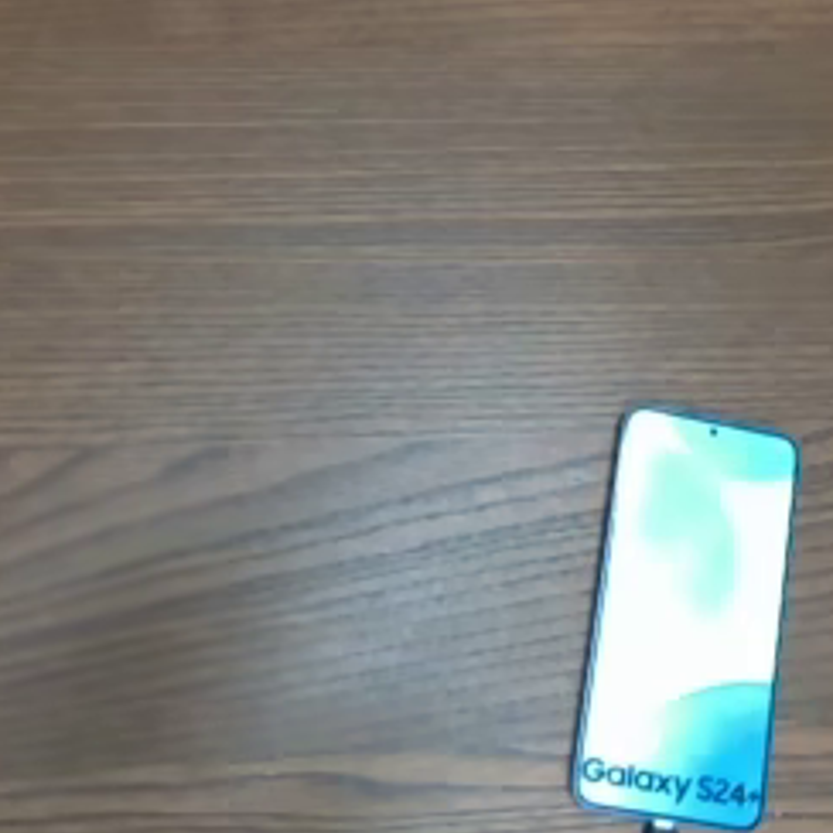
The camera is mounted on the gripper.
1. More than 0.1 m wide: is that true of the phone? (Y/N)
N
